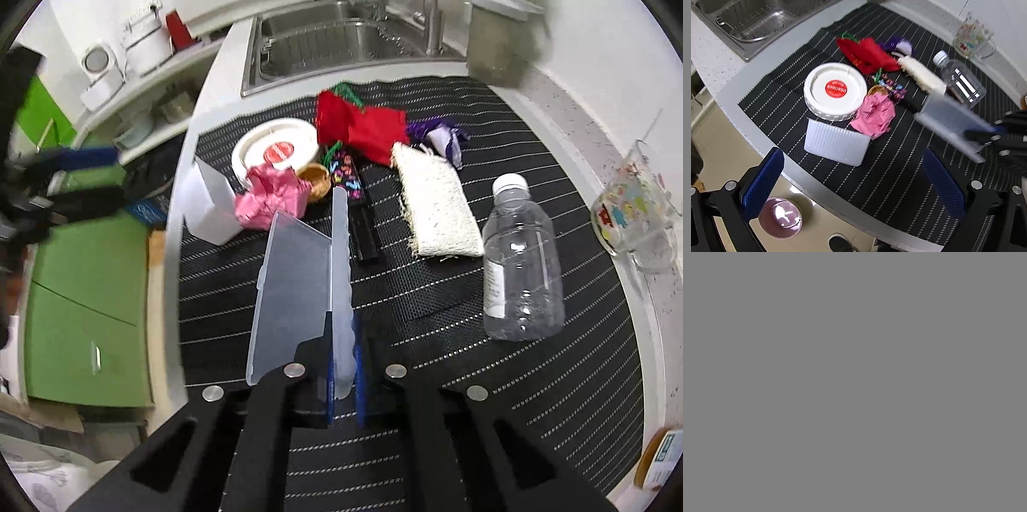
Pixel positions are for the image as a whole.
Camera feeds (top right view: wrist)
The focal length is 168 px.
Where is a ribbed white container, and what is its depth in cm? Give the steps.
Pixel: (836, 142)
Endpoints: (805, 135), (865, 152)
Apparent span = √((865 − 805)² + (152 − 135)²) = 62 px
Real span ≈ 7.0 cm
Distance from the camera = focal length × real span / apparent span = 168 × 7.0 / 62 = 19.0 cm
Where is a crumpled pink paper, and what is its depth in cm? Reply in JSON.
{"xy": [875, 115], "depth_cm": 21.8}
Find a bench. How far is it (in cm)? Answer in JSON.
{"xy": [724, 93], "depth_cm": 23.1}
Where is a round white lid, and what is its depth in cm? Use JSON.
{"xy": [835, 91], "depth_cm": 25.0}
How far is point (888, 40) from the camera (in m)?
0.344
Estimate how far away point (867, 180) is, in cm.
20.7
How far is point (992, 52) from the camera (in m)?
0.341
